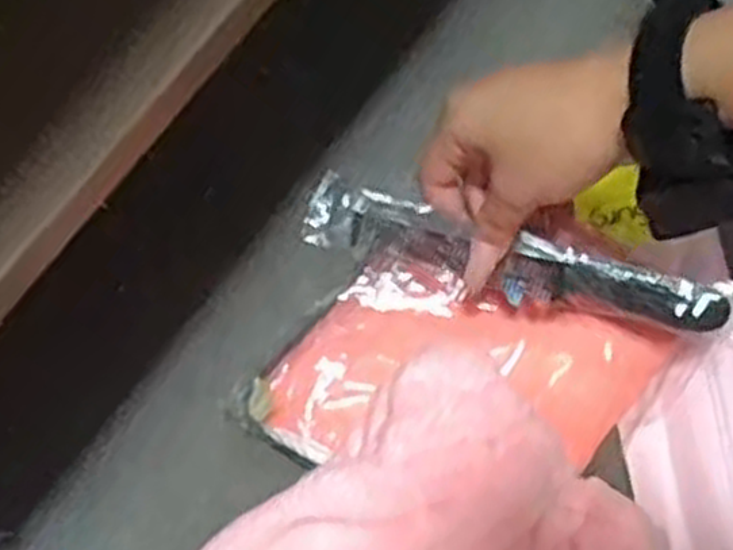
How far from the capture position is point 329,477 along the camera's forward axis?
0.435 meters

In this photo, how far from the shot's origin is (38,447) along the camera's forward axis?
567mm

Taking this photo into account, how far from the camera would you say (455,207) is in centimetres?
47.7

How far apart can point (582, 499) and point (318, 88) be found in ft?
0.940

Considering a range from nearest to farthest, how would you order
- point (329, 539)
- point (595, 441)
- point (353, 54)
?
point (329, 539), point (595, 441), point (353, 54)

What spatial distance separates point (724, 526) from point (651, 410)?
0.068 metres

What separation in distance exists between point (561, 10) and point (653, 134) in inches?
9.87

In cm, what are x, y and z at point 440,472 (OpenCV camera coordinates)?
(3.1, 8.3, 43.9)

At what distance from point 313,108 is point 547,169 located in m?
0.229

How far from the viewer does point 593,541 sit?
1.458 ft

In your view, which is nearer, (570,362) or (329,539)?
(329,539)

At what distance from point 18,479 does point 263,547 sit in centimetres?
17.8

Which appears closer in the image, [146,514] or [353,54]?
[146,514]

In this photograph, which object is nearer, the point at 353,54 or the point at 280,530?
the point at 280,530

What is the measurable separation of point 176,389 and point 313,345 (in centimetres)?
10.4

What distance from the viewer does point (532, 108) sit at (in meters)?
0.415

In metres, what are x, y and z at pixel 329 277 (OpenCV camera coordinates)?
(-0.019, 0.002, 0.572)

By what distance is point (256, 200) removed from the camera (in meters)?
0.616

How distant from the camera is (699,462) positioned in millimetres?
515

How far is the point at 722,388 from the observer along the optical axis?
0.524 metres

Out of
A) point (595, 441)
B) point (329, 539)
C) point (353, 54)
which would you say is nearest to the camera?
point (329, 539)

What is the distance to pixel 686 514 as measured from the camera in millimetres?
508

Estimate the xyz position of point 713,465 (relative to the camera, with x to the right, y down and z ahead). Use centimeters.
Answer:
(17.4, 9.6, 51.3)
